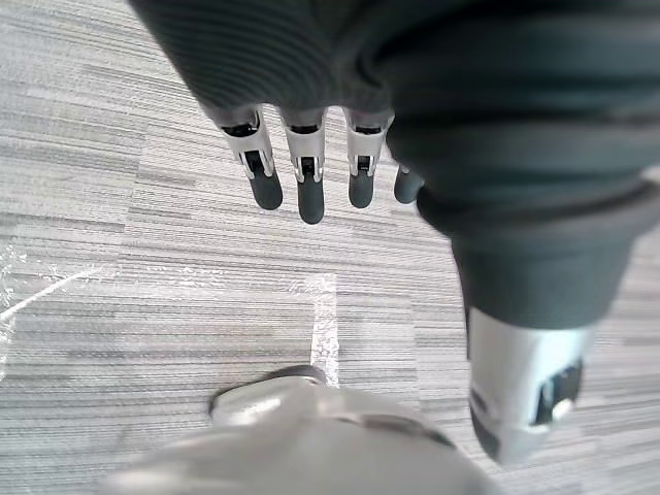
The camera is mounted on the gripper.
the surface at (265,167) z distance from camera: 14.5 cm
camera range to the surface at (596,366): 78.0 cm
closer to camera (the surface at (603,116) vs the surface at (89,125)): the surface at (603,116)
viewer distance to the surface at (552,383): 6.3 cm
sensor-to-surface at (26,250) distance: 46.5 cm
